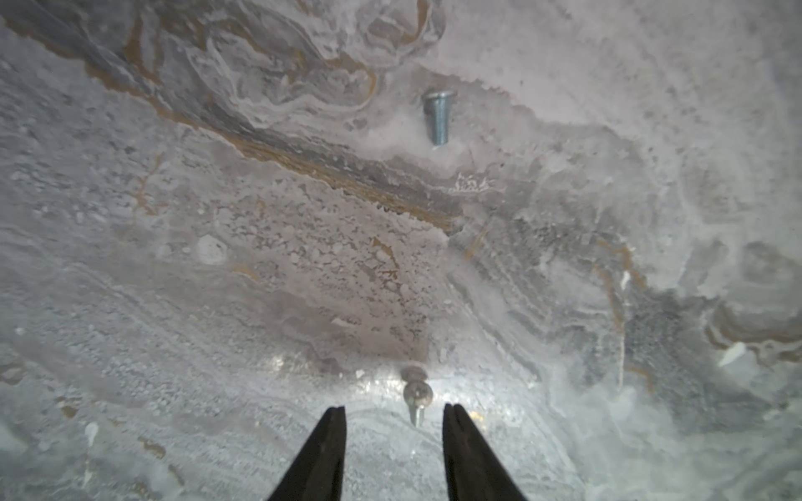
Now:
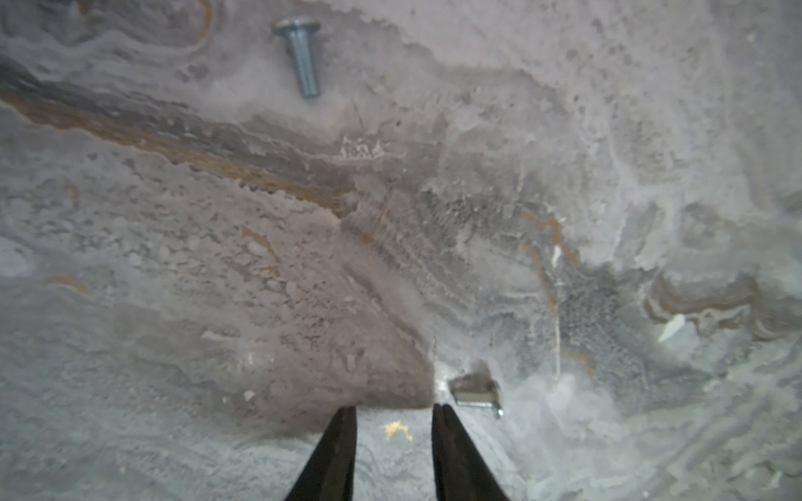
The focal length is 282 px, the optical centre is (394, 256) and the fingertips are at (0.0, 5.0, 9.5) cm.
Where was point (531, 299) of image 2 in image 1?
[600, 316]
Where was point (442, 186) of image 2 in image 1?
[532, 216]
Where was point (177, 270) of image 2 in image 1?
[322, 268]
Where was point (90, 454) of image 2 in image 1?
[236, 407]
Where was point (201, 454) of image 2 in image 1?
[316, 418]
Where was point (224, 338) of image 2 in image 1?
[348, 324]
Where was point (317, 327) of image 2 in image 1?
[420, 322]
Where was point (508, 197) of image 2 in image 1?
[587, 227]
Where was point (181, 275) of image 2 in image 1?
[325, 272]
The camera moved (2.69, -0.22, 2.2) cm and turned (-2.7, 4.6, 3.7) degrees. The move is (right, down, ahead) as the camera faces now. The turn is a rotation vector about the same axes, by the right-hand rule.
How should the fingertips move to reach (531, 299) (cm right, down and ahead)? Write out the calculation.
Match in image 1: (600, 316)
Lens distortion: small
Corrected for the turn = (600, 316) rotated by (2.7, -4.6, -3.7) degrees = (569, 288)
Parallax in x = 569 − 531 = 38 px
Pixels from centre = 569 − 394 = 175 px
Depth = (focal length × move right − pixels from centre × move ahead) / parallax = (282 × 2.69 − 175 × 2.2) / 38 = (758.58 − 385) / 38 = 373.58 / 38 = 9.8 cm
Right of the camera = (x − centre x) × depth / focal length = (531 − 394) × 9.8 / 282 = 4.8 cm
Down from the camera = (y − centre y) × depth / focal length = (299 − 256) × 9.8 / 282 = 1.5 cm
From the fingertips = (right, down, depth) − fingertips = (4.8, 1.5, 9.8) − (0.0, 5.0, 9.5) = (4.8, -3.5, 0.3) cm
Between the fingers? no
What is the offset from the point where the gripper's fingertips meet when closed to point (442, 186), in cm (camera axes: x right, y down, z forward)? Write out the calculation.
Match in image 1: (532, 216)
Lens distortion: small
Corrected for the turn = (532, 216) rotated by (2.7, -4.6, -3.7) degrees = (503, 196)
Parallax in x = 503 − 442 = 61 px
Pixels from centre = 503 − 394 = 109 px
Depth = (focal length × move right − pixels from centre × move ahead) / parallax = (282 × 2.69 − 109 × 2.2) / 61 = (758.58 − 239.8) / 61 = 518.78 / 61 = 8.5 cm
Right of the camera = (x − centre x) × depth / focal length = (442 − 394) × 8.5 / 282 = 1.4 cm
Down from the camera = (y − centre y) × depth / focal length = (186 − 256) × 8.5 / 282 = -2.1 cm
From the fingertips = (right, down, depth) − fingertips = (1.4, -2.1, 8.5) − (0.0, 5.0, 9.5) = (1.4, -7.1, -1.0) cm
Between the fingers? no
